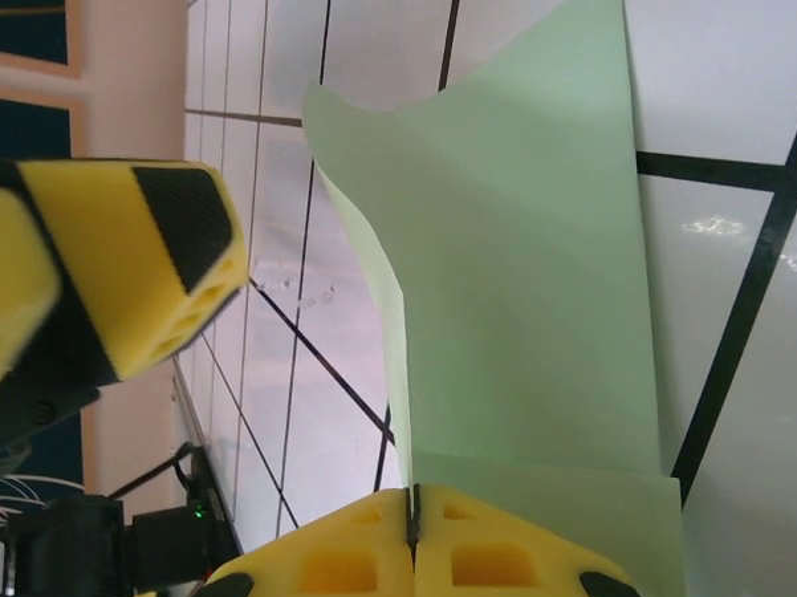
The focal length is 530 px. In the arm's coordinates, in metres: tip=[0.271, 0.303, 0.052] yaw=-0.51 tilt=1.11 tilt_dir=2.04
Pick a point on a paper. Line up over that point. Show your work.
Paper: pixel (529, 252)
Where the gripper would land: (480, 504)
Error right in the picture: about -0.002 m
Error up in the picture: about 0.051 m
Picture right, in the arm's axes = (cos(yaw), sin(yaw)) = (cos(-0.51), sin(-0.51)) = (0.873, -0.488)
Picture up, in the arm's axes = (-sin(yaw), cos(yaw)) = (0.488, 0.873)
Move = error right * picture right + error up * picture up = -0.002 * (0.873, -0.488) + 0.051 * (0.488, 0.873) = (0.023, 0.045) m
Goal = tip + move = (0.271, 0.303) + (0.023, 0.045) = (0.294, 0.348) m
Length of the move = sqrt(0.023^2 + 0.045^2) = 0.051 m
Lined up before the move (within 0.02 m)? 0.051 >= 0.02, so no
